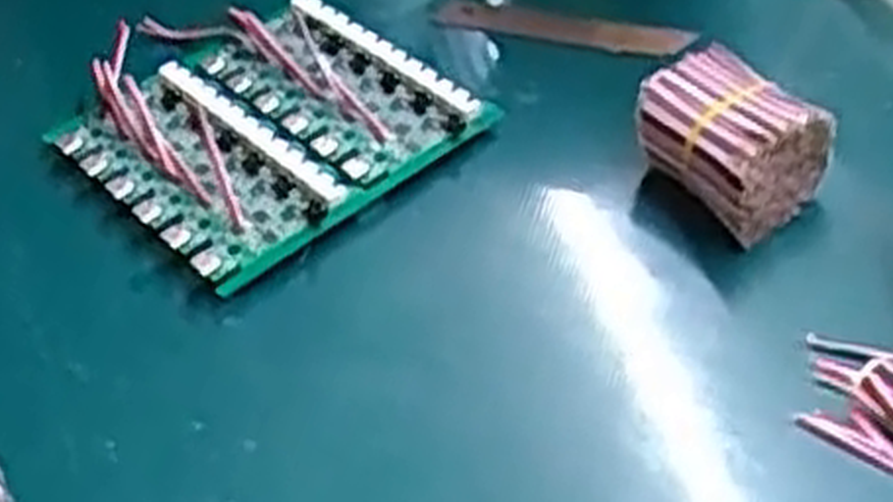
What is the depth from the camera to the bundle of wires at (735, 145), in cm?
44.9
